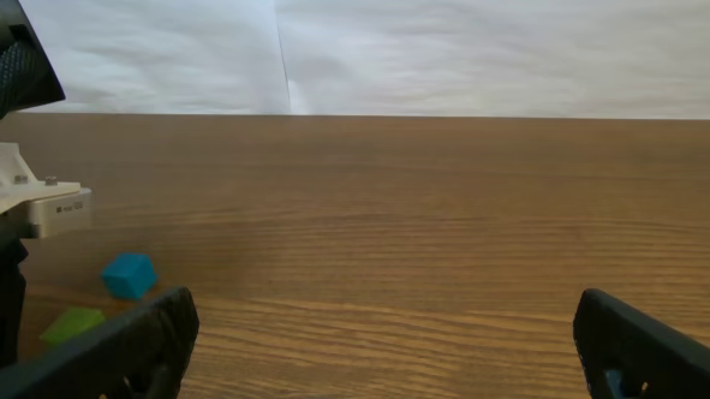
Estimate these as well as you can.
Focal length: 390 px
Query: Moving forward 9 cm along where it's aimed, does the hand stay short of the small blue cube located at (129, 278)?
Options: Yes | No
Result: Yes
Query: My fingers need to get to the green cube located at (78, 320). Left or right, up or down, forward or back, by how much each?
Options: right: 21.9 cm, then up: 14.2 cm, then forward: 12.3 cm | left: 21.9 cm, then up: 14.2 cm, then forward: 12.3 cm | left: 21.9 cm, then down: 14.2 cm, then forward: 12.3 cm | right: 21.9 cm, then down: 14.2 cm, then forward: 12.3 cm
Result: left: 21.9 cm, then down: 14.2 cm, then forward: 12.3 cm
Query: State the lateral offset of the small blue cube located at (129, 278) with respect to the gripper tips.
Options: right: 21.0 cm | left: 21.0 cm
Result: left: 21.0 cm
